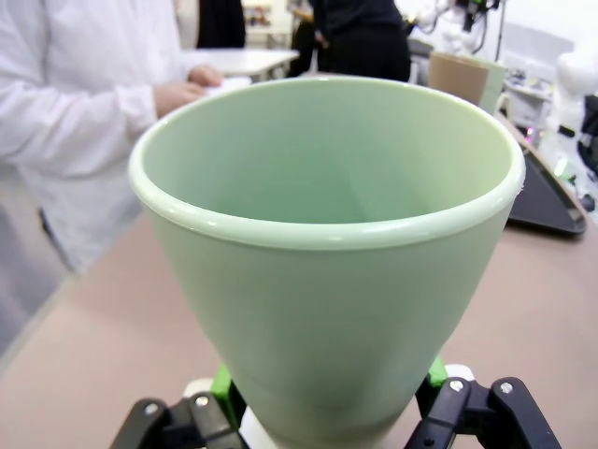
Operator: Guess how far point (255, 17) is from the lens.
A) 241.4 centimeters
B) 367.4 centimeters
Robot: B
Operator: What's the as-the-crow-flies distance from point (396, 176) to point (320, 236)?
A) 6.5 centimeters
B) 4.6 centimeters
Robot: A
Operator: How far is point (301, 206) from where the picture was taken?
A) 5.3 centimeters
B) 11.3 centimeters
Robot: B
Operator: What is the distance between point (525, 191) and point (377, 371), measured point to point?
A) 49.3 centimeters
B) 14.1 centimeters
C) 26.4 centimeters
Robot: A
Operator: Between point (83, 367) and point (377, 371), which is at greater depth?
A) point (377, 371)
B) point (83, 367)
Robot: B
